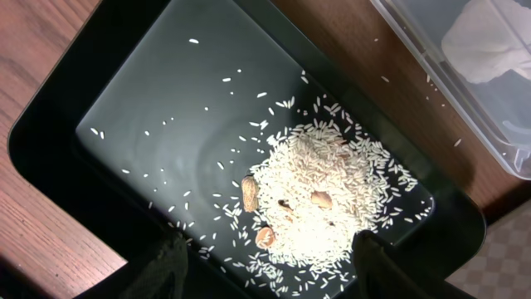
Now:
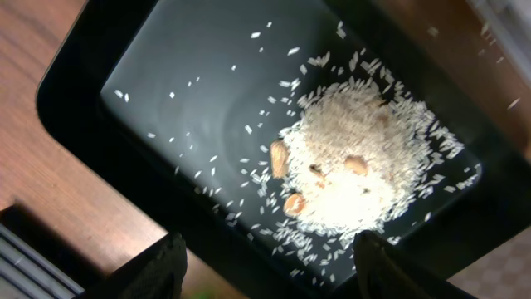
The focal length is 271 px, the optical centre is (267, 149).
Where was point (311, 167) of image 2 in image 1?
[280, 202]
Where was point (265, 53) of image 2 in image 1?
[236, 96]
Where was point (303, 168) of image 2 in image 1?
[272, 203]
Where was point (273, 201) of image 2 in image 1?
[245, 234]
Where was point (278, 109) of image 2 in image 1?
[248, 147]
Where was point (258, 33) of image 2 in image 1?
[228, 79]
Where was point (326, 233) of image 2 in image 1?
[296, 265]
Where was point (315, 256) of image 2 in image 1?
[286, 288]
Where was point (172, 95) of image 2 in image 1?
[147, 133]
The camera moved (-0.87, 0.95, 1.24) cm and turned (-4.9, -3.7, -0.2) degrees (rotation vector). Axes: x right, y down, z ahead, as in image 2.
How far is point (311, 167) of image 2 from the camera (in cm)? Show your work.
In image 1: (280, 202)
Lens distortion: small
Corrected for the turn = (280, 202) rotated by (4.9, 3.7, 0.2) degrees = (297, 179)
Shift in x = 297 − 311 = -14 px
Pixels from centre = 297 − 267 = 30 px
Depth = (focal length × move right − pixels from centre × move ahead) / shift = (271 × (-0.87) − 30 × 1.24) / (-14) = (-235.77 − 37.2) / (-14) = -272.97 / (-14) = 19.5 cm
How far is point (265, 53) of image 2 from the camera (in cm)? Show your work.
In image 1: (236, 96)
Lens distortion: small
Corrected for the turn = (236, 96) rotated by (4.9, 3.7, 0.2) degrees = (253, 72)
Shift in y = 72 − 53 = 19 px
Pixels from centre = 72 − 149 = -77 px
Depth = (focal length × move down − pixels from centre × move ahead) / shift = (271 × 0.95 − (-77) × 1.24) / 19 = (257.45 − (-95.48)) / 19 = 352.93 / 19 = 18.6 cm
